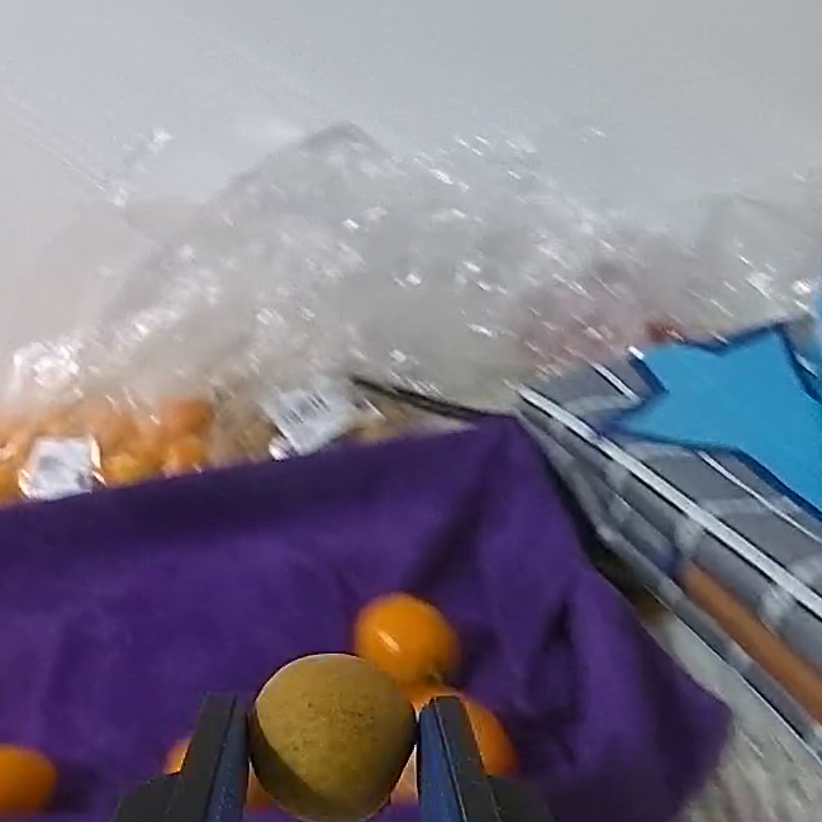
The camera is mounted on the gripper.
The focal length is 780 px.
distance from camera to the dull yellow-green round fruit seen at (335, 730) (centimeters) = 11.0
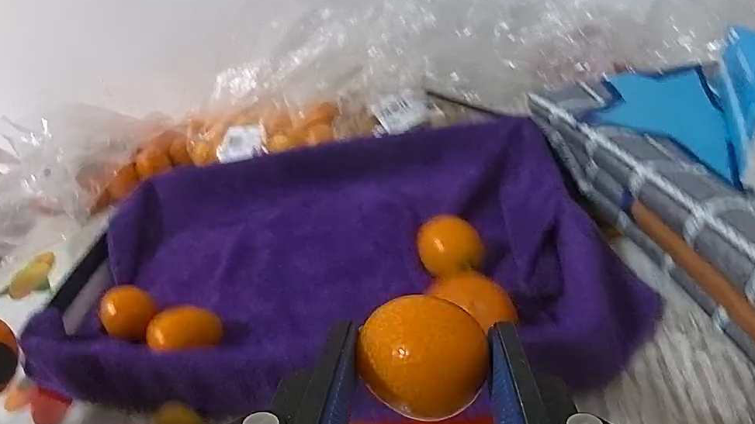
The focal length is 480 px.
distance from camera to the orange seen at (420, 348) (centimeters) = 10.4
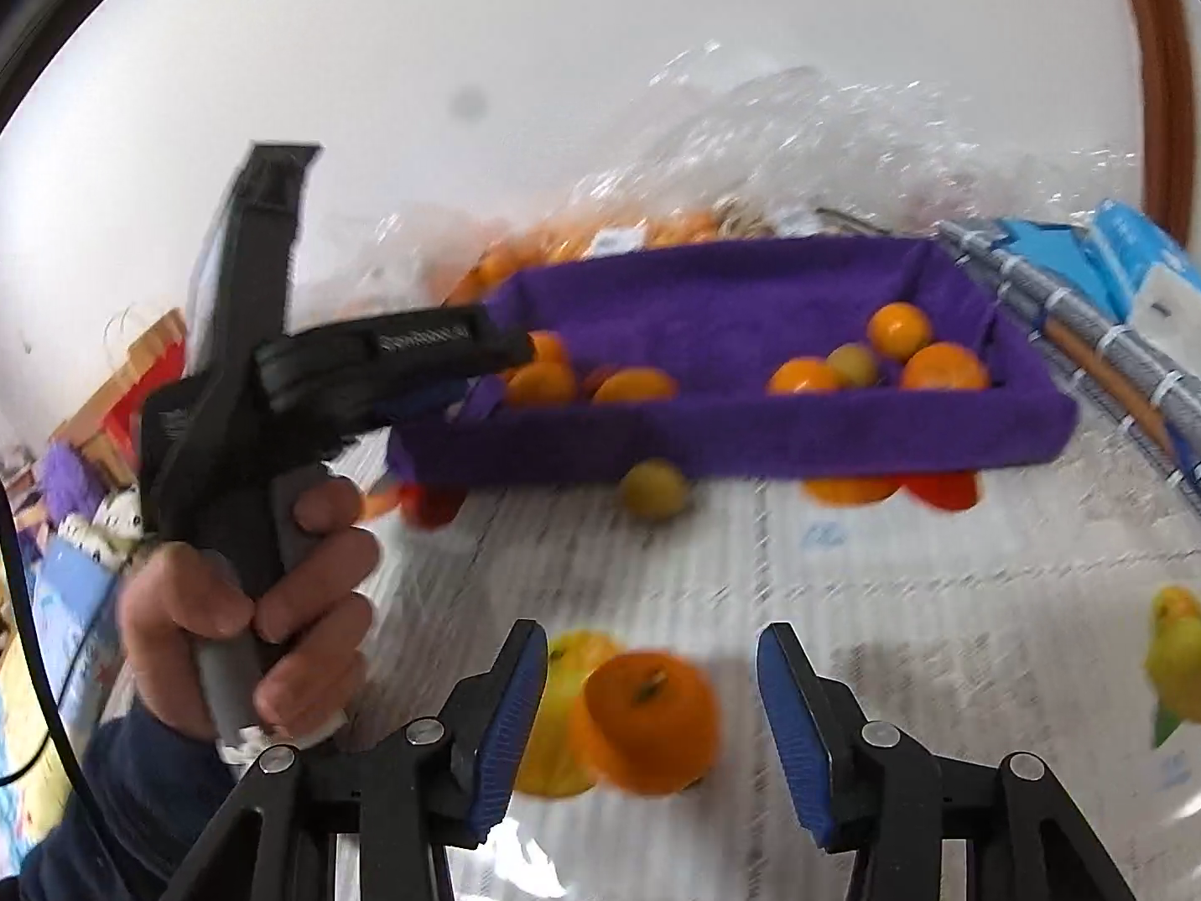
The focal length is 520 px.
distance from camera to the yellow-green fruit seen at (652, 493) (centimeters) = 20.5
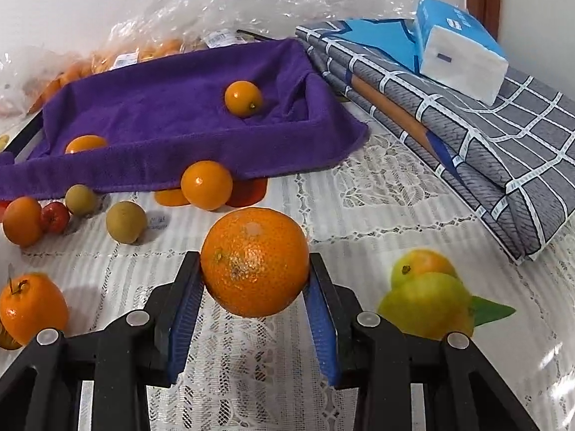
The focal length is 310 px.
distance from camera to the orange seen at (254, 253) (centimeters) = 9.8
